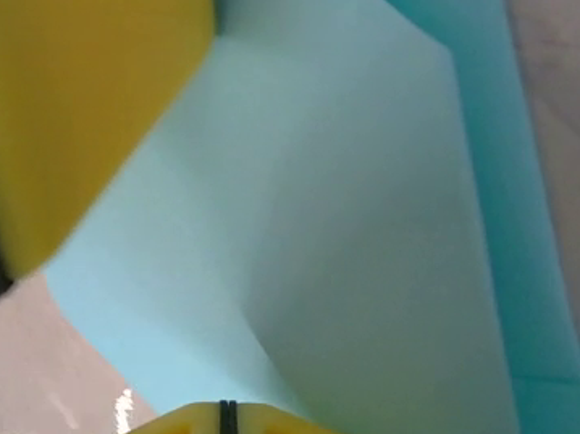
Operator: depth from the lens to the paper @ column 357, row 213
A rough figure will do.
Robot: Approx. 8 cm
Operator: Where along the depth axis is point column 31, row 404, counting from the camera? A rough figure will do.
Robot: Approx. 15 cm
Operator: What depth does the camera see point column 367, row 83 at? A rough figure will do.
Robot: Approx. 7 cm
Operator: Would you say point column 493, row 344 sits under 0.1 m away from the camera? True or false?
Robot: True
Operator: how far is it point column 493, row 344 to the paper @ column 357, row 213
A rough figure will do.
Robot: Approx. 2 cm
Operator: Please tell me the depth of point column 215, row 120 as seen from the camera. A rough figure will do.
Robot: Approx. 9 cm
